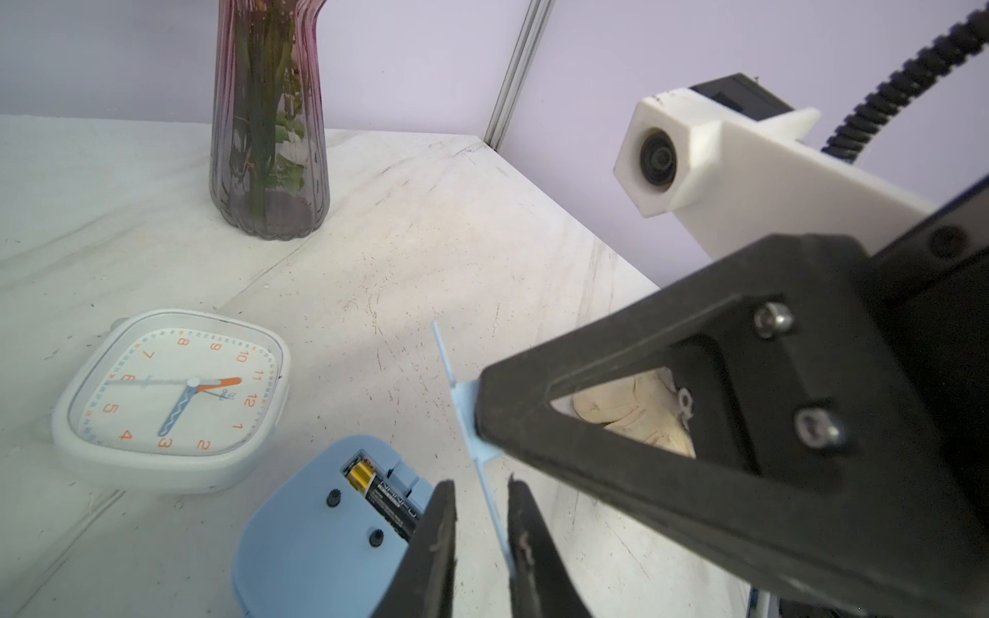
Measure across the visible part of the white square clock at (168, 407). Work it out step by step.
True span ≈ 9.6 cm
Opposite edges: (160, 490), (179, 309)
Span in the image = sqrt((179 - 160)^2 + (490 - 309)^2) = 182 px
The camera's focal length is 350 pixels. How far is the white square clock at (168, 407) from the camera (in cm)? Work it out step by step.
Distance = focal length * true span / span in the image = 350 * 9.6 / 182 = 18.5 cm
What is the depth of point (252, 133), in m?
0.282
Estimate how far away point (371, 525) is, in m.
0.182
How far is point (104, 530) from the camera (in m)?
0.172
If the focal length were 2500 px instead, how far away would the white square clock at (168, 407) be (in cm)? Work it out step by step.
Distance = focal length * true span / span in the image = 2500 * 9.6 / 182 = 131.9 cm
